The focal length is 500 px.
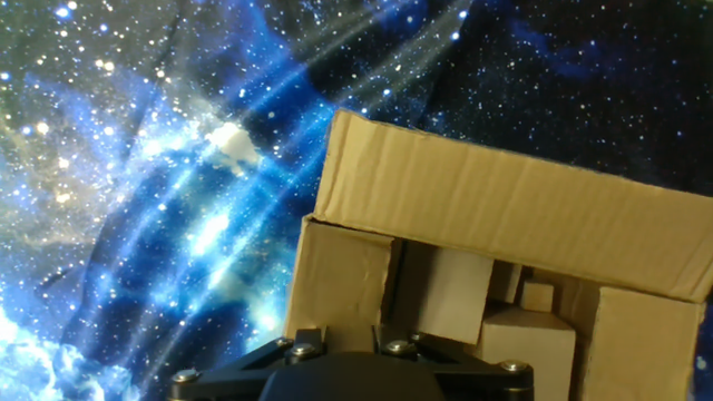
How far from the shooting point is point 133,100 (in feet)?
1.27

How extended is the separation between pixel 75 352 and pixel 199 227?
0.13m

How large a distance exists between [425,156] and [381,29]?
192 mm

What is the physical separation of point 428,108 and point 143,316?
0.889ft

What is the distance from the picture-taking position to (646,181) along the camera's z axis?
0.40 m

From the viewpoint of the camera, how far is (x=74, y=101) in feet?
1.27

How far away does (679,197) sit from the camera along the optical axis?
23.4cm

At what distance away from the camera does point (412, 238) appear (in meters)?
0.25

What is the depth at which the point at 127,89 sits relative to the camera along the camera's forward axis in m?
0.39

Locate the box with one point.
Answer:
(502, 267)

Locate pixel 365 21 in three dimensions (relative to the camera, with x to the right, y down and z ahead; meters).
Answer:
(0.005, -0.135, 0.391)

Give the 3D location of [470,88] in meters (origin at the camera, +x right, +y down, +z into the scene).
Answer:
(0.087, -0.084, 0.395)

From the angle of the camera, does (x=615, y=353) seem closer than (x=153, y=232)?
Yes

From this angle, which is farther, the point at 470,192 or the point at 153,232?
the point at 153,232

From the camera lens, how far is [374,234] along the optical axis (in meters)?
0.25

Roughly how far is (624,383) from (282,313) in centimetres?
23.5

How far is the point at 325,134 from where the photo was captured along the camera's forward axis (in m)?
0.39
